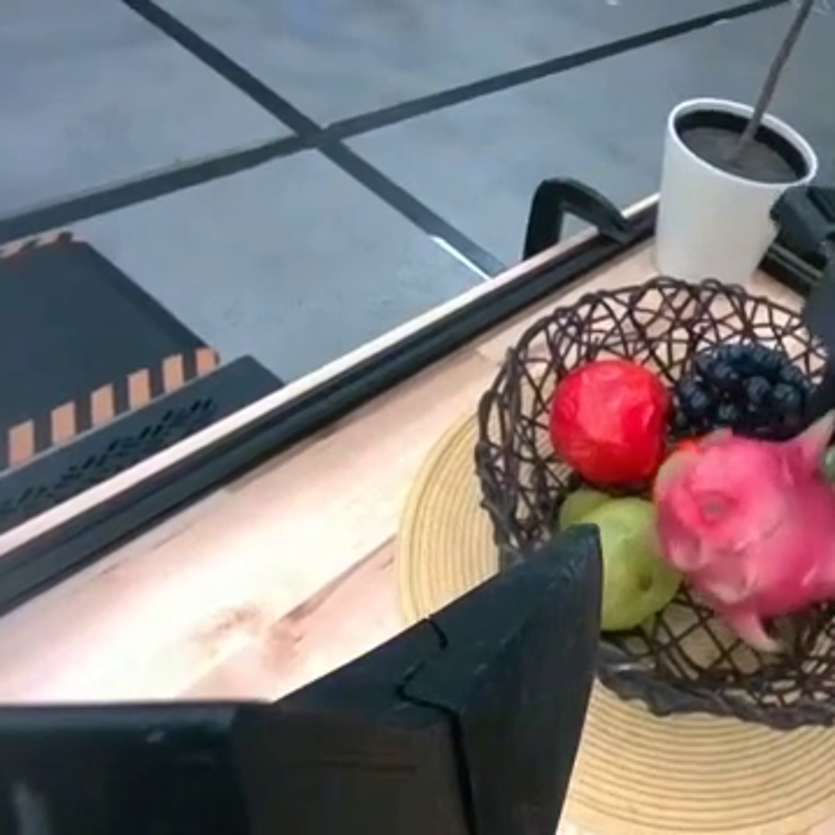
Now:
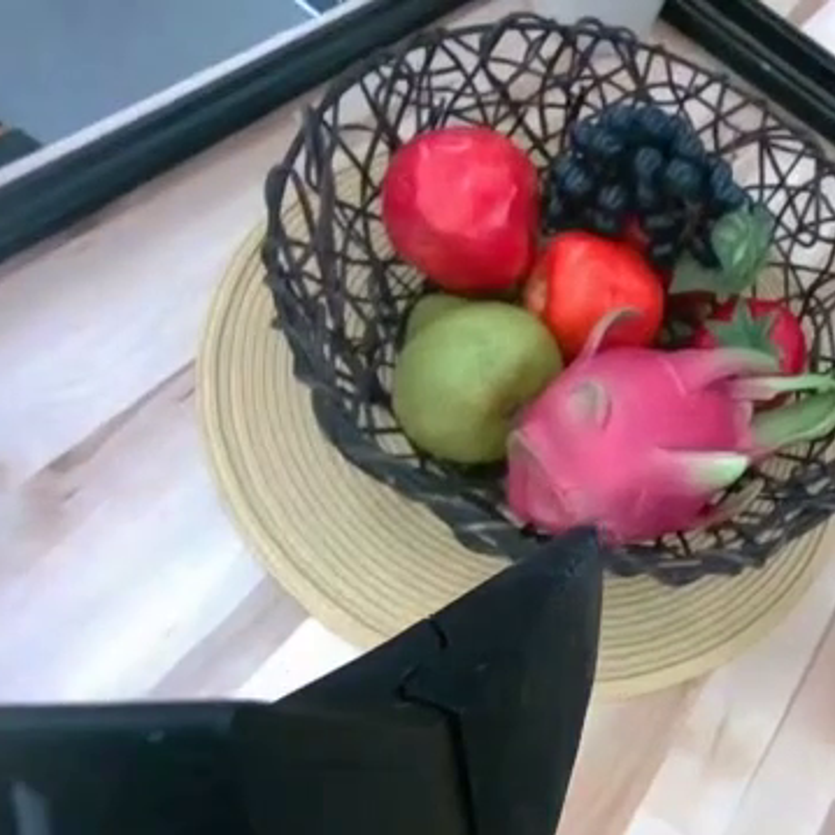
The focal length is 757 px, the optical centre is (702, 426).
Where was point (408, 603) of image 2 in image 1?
hidden
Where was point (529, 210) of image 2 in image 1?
[661, 423]
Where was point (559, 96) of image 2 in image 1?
[683, 334]
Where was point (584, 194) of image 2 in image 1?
[705, 409]
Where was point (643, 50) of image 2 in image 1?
[750, 300]
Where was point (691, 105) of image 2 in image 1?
[788, 340]
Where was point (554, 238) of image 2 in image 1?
[677, 444]
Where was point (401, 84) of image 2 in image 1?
[571, 329]
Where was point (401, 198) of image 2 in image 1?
[566, 413]
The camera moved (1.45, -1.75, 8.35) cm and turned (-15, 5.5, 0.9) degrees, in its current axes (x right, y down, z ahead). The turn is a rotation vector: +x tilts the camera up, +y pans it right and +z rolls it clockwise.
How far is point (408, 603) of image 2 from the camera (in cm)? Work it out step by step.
Match in image 1: hidden, so can't triangulate
Depth by eye: about 35.8 cm
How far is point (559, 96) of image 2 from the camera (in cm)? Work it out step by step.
Match in image 1: (683, 334)
Lens distortion: small
Corrected for the turn = (683, 334) rotated by (15, -5.5, -0.9) degrees = (602, 120)
Disparity in x = 602 - 559 = 43 px
Pixels from centre = 602 - 702 = -100 px
Depth = (focal length * move right - pixels from centre * move ahead) / disparity = (757 * 1.45 - (-100) * 8.35) / 43 = (1097.65 - (-835)) / 43 = 1932.65 / 43 = 44.9 cm
